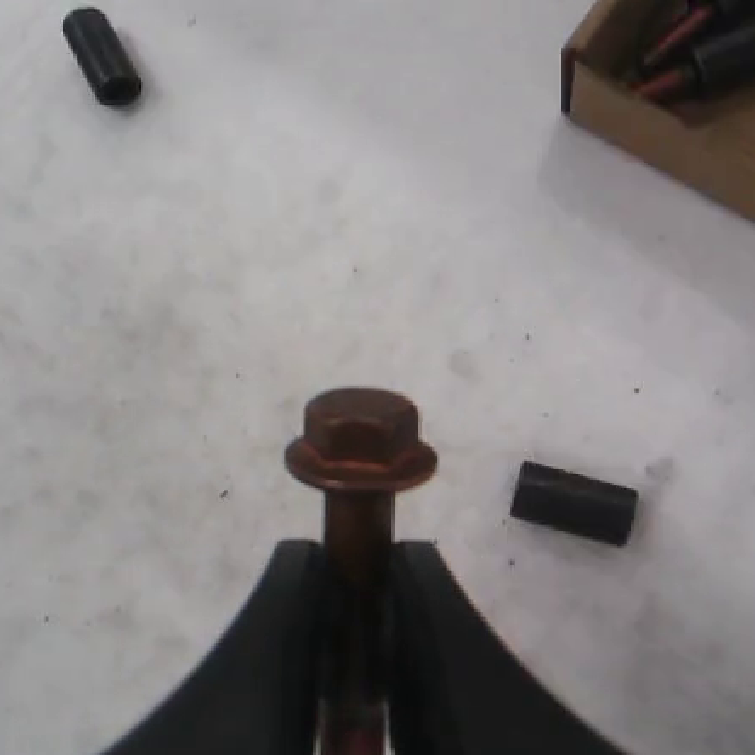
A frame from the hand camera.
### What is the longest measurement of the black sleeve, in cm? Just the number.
3.3

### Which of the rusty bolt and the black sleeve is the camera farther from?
black sleeve

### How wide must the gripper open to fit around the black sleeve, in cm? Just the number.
1.8

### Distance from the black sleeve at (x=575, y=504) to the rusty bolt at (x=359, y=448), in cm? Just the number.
15.1

